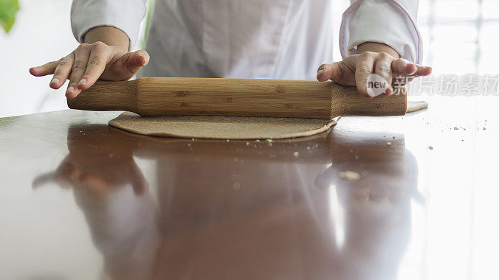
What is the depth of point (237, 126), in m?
0.66
